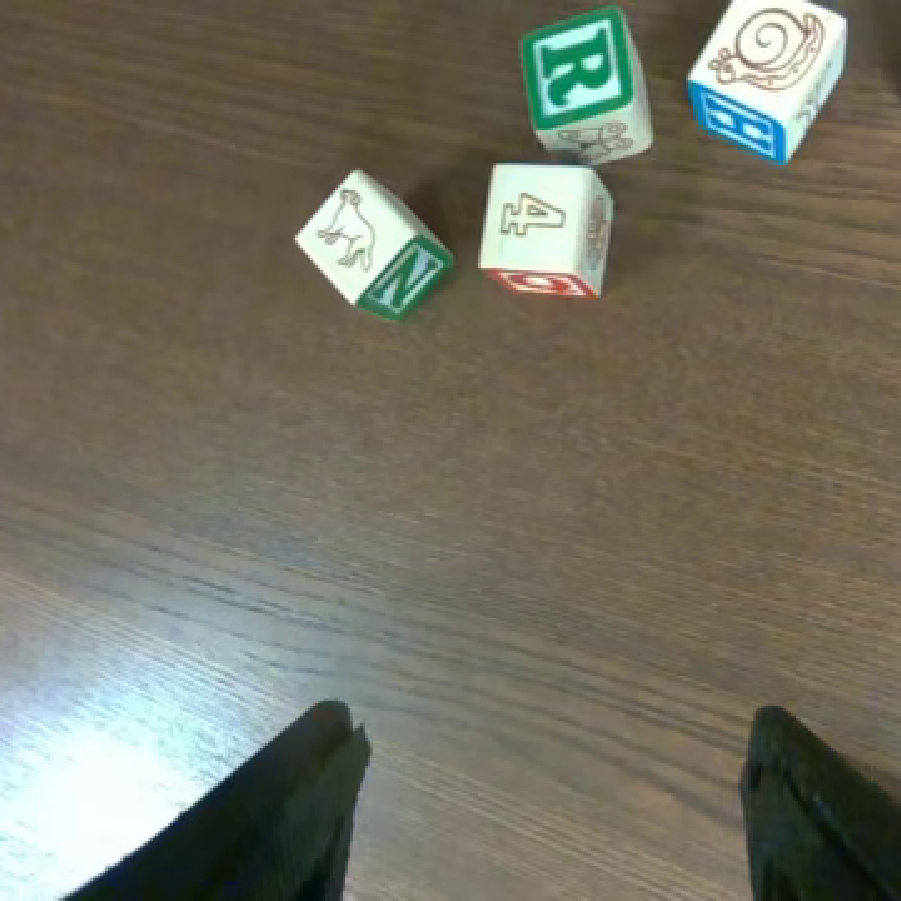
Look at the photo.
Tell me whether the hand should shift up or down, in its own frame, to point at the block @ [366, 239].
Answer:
Shift up.
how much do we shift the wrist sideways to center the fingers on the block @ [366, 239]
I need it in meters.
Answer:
About 0.055 m left.
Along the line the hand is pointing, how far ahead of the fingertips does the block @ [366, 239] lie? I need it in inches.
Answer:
Looks like 6.9 in.
